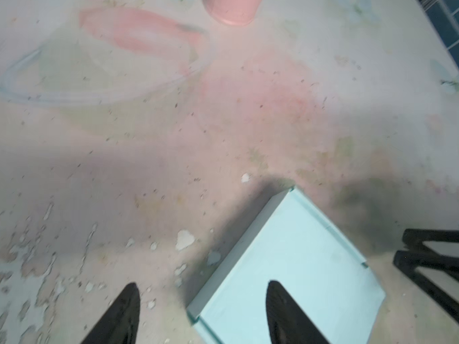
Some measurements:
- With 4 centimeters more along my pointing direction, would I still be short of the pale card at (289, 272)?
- yes
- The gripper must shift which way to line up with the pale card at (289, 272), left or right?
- right
